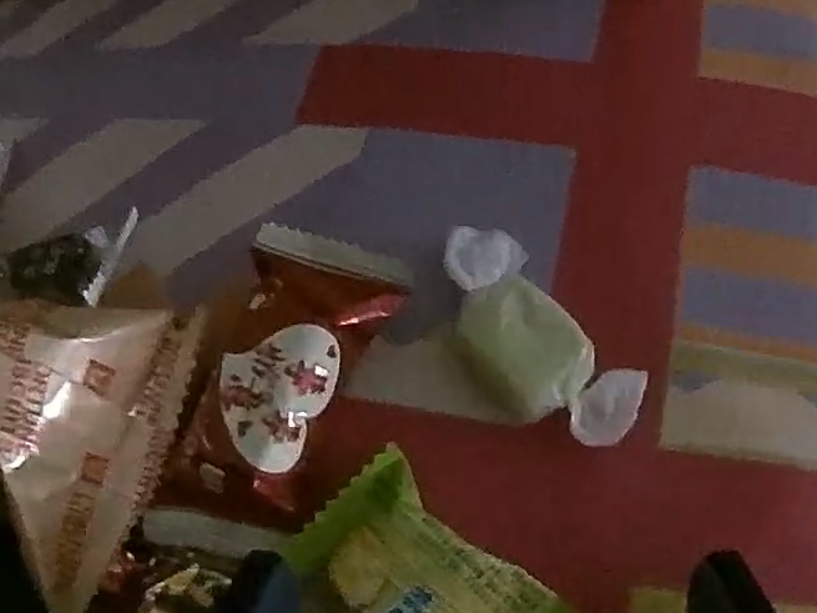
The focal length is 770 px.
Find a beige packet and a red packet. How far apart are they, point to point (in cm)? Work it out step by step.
Beige packet: at (45, 397), depth ≈ 11.7 cm
Red packet: at (275, 401), depth ≈ 13.1 cm
Gap in the image plane ≈ 3.9 cm
Depth gap = 13.1 − 11.7 = 1.4 cm
Distance = √(gap in the image plane² + depth gap²) = √(3.9² + 1.4²) = 4.1 cm
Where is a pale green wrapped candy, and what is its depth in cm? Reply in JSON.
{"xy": [525, 347], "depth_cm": 13.9}
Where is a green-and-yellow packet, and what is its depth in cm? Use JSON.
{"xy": [437, 601], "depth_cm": 12.4}
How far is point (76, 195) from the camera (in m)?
0.17
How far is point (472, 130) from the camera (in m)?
0.17
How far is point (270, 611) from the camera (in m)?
0.10
